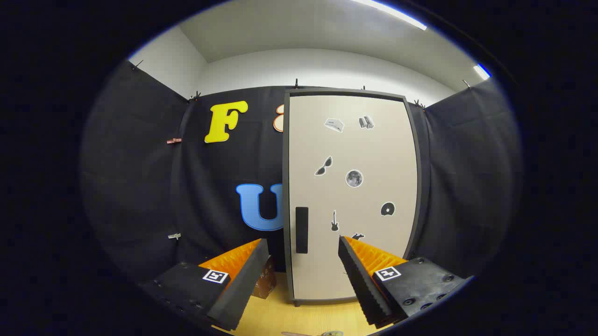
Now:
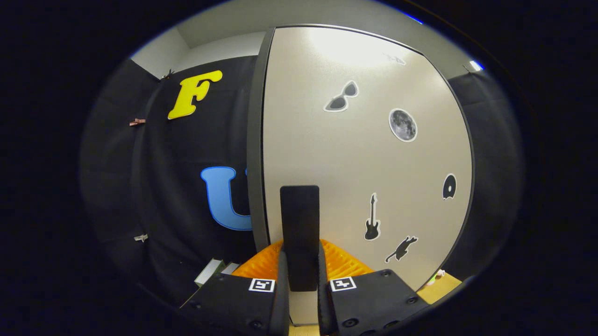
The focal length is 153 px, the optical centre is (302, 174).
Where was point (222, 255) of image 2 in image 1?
hidden
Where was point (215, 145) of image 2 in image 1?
[247, 167]
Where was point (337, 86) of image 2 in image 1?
[322, 160]
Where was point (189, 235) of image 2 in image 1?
[221, 234]
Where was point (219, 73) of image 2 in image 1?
[245, 104]
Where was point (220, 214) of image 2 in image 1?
[250, 219]
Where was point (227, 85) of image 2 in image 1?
[253, 117]
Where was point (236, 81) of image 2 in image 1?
[259, 113]
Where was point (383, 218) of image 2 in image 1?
[340, 222]
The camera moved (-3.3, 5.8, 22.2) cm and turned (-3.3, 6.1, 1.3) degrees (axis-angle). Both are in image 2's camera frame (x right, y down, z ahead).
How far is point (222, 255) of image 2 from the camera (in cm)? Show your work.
In image 1: hidden, so can't triangulate
Depth ≈ 54.1 cm
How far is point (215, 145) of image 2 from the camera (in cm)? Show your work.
In image 1: (247, 167)
Lens distortion: too large to triangulate
Depth ≈ 54.5 cm
